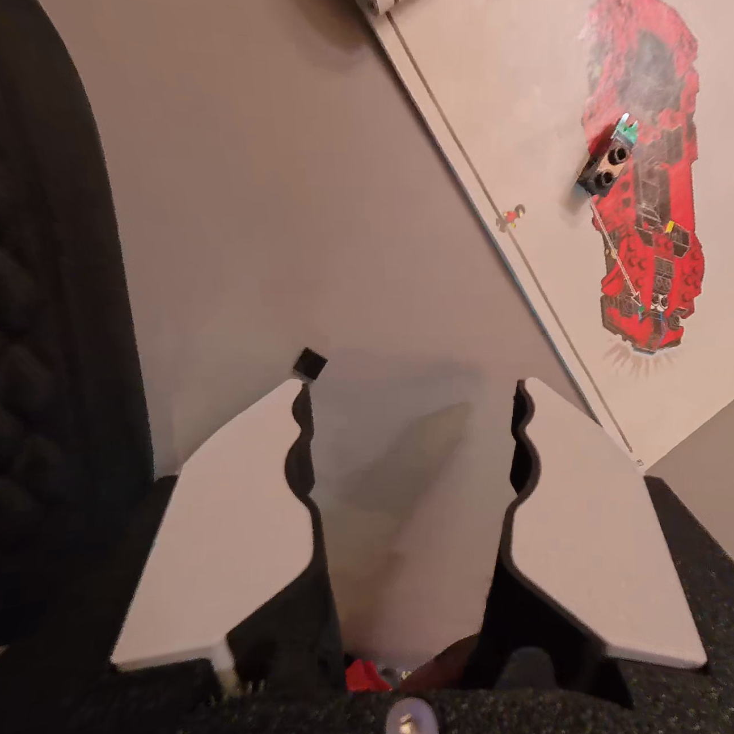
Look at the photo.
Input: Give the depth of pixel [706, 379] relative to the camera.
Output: The camera is 16.9 cm from pixel [706, 379].
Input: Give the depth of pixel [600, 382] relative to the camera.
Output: The camera is 16.3 cm from pixel [600, 382].
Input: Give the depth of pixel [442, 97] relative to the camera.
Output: The camera is 14.5 cm from pixel [442, 97].
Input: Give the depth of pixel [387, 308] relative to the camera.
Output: The camera is 15.1 cm from pixel [387, 308].
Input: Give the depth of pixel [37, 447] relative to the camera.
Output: The camera is 12.6 cm from pixel [37, 447].
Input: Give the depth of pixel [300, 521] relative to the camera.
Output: The camera is 8.0 cm from pixel [300, 521].
